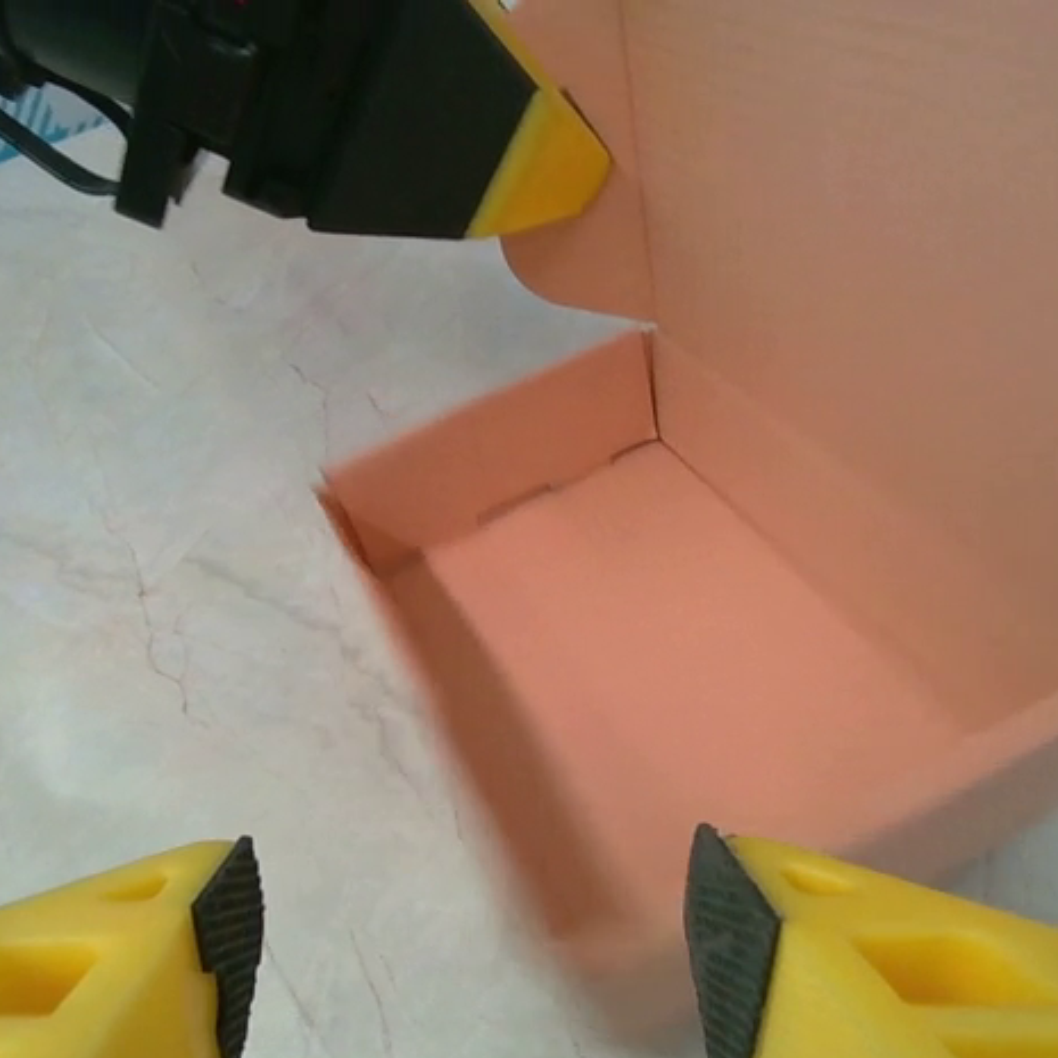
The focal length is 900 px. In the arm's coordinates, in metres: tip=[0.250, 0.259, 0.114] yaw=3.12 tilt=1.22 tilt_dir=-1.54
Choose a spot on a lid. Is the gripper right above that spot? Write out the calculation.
Lid: pixel (913, 217)
Spot straight below the gripper: below the picture
Gap right in the picture: about 0.077 m
Gap up in the picture: about 0.103 m
Picture right, in the arm's axes = (cos(yaw), sin(yaw)) = (cos(3.12), sin(3.12)) = (-1.000, 0.022)
Picture up, in the arm's axes = (-sin(yaw), cos(yaw)) = (-0.022, -1.000)
Move = gap right * picture right + gap up * picture up = 0.077 * (-1.000, 0.022) + 0.103 * (-0.022, -1.000) = (-0.079, -0.101) m
Target = tip + move = (0.250, 0.259) + (-0.079, -0.101) = (0.171, 0.158) m
Distance to move = sqrt((-0.079)^2 + (-0.101)^2) = 0.128 m
Lined up (within 0.02 m)? 0.128 >= 0.02, so no
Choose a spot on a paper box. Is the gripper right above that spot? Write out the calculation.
Paper box: pixel (797, 567)
Spot straight below the gripper: below the picture
Gap right in the picture: about 0.072 m
Gap up in the picture: about 0.116 m
Picture right, in the arm's axes = (cos(yaw), sin(yaw)) = (cos(3.12), sin(3.12)) = (-1.000, 0.022)
Picture up, in the arm's axes = (-sin(yaw), cos(yaw)) = (-0.022, -1.000)
Move = gap right * picture right + gap up * picture up = 0.072 * (-1.000, 0.022) + 0.116 * (-0.022, -1.000) = (-0.075, -0.114) m
Target = tip + move = (0.250, 0.259) + (-0.075, -0.114) = (0.175, 0.145) m
Distance to move = sqrt((-0.075)^2 + (-0.114)^2) = 0.136 m
Lined up (within 0.02 m)? 0.136 >= 0.02, so no
